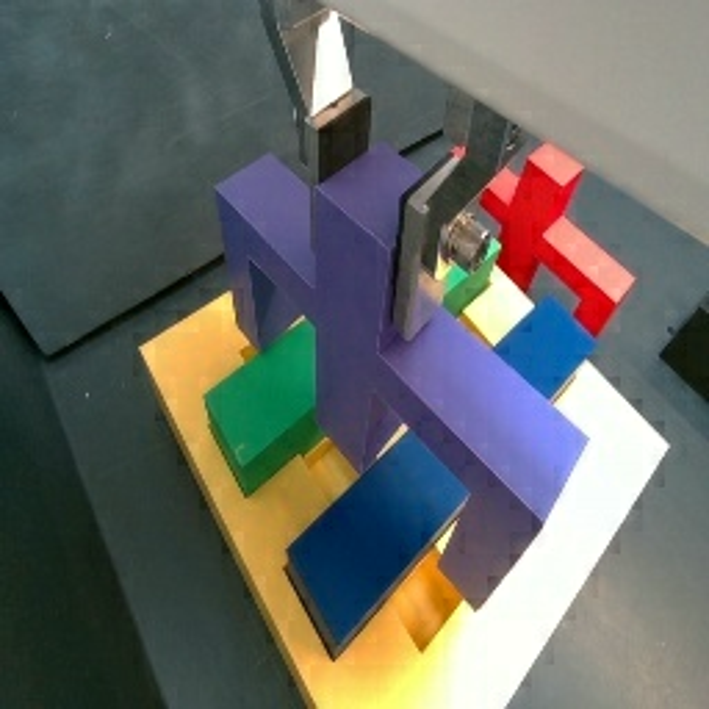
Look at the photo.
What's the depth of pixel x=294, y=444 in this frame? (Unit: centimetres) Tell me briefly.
Measured from the camera, pixel x=294, y=444 is 22.7 cm away.
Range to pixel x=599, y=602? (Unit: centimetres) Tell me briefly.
Looking through the camera, pixel x=599, y=602 is about 26.9 cm away.
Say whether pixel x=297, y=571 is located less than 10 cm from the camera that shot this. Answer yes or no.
No
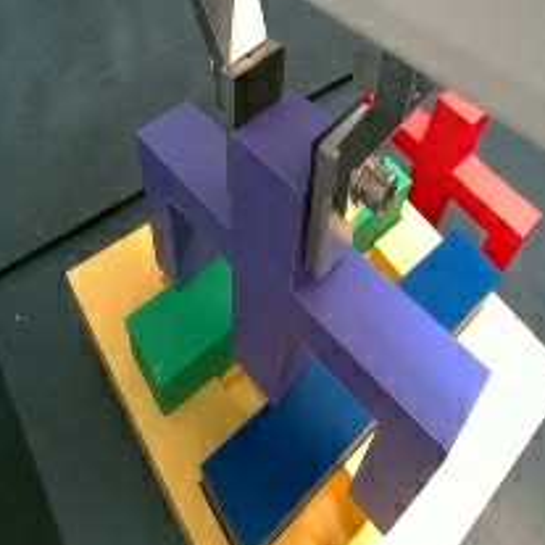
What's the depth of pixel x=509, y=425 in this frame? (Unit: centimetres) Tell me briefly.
Measured from the camera, pixel x=509, y=425 is 24.1 cm away.
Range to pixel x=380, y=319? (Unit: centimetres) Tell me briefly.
Looking through the camera, pixel x=380, y=319 is about 14.3 cm away.
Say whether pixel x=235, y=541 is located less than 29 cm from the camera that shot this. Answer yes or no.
Yes
